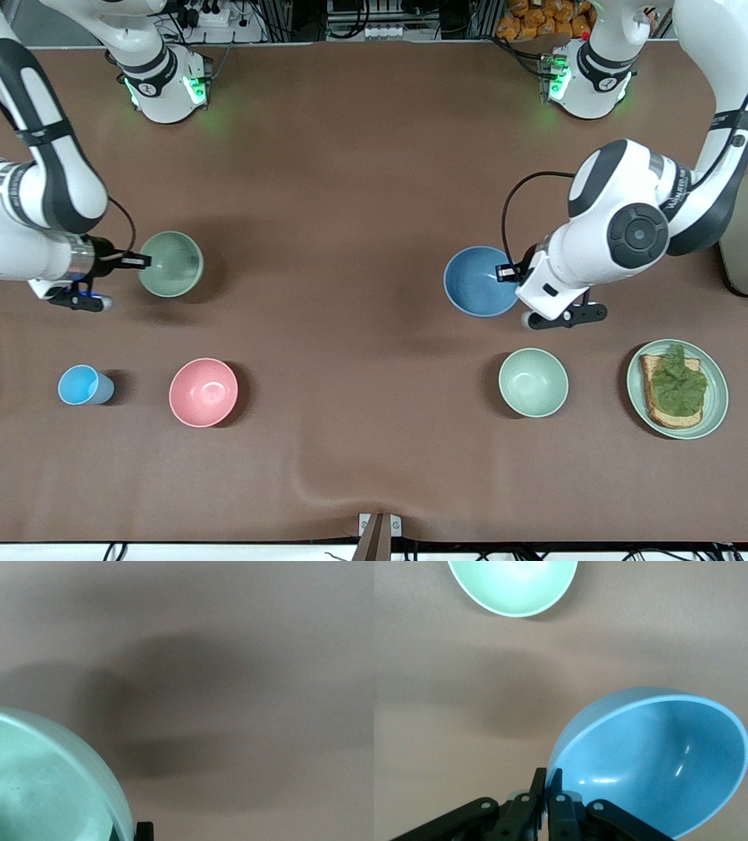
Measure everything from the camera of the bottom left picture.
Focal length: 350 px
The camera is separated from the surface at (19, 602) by 0.196m.
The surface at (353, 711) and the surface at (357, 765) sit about 0.040m from each other.
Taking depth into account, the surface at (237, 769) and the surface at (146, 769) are 0.063m apart.
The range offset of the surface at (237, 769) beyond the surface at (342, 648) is 0.039m.
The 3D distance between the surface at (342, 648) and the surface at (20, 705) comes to 0.202m.
